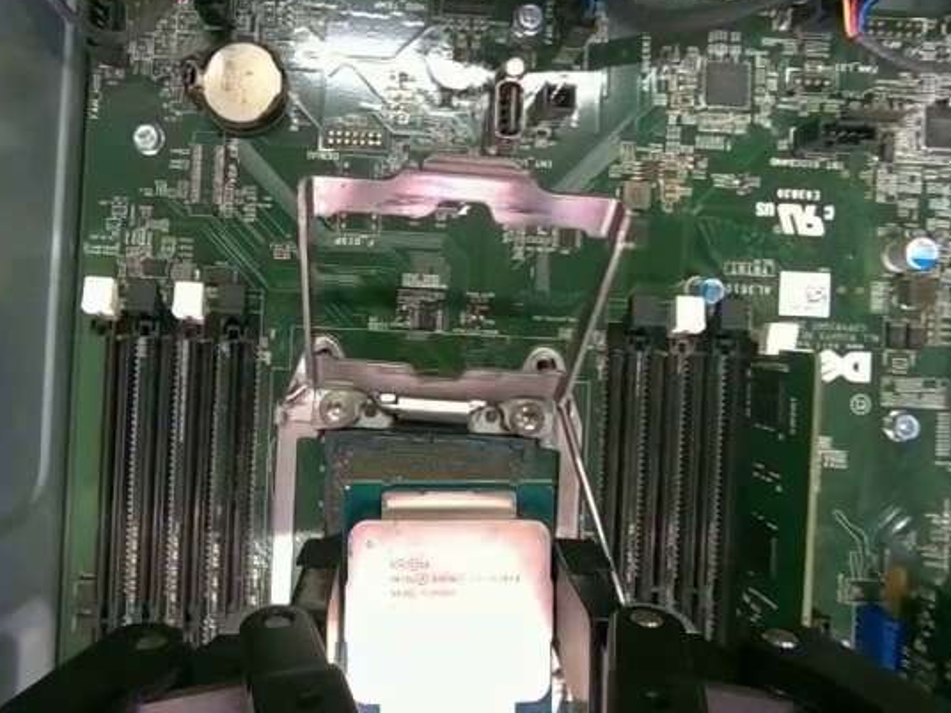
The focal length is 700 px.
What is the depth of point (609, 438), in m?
0.18
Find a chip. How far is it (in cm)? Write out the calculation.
Location: (726, 78)
Endpoints: (727, 62), (727, 107)
Size in pixels = 107 - 62 = 45 px
Actual size ≈ 1.1 cm
Distance = focal length · actual size / size in pixels = 700 · 1.1 / 45 = 17.1 cm
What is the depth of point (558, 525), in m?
0.18
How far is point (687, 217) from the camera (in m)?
0.18
